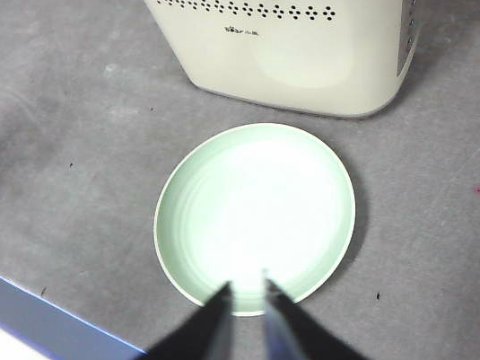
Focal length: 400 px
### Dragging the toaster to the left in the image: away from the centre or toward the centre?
toward the centre

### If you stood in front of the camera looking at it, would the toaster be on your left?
yes

